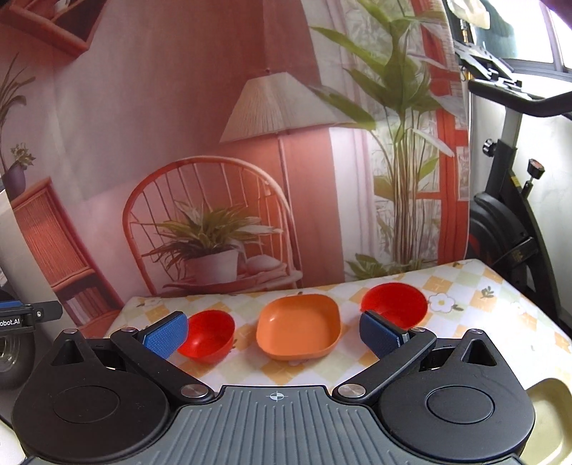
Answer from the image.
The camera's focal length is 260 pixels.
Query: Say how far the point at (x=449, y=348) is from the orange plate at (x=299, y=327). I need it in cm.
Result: 41.7 cm
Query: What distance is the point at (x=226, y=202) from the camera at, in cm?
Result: 58.1 cm
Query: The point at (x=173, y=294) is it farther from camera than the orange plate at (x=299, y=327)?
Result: yes
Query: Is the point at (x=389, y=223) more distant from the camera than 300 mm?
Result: yes
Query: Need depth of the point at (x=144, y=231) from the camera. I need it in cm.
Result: 59.1 cm
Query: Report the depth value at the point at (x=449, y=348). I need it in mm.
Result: 75 mm
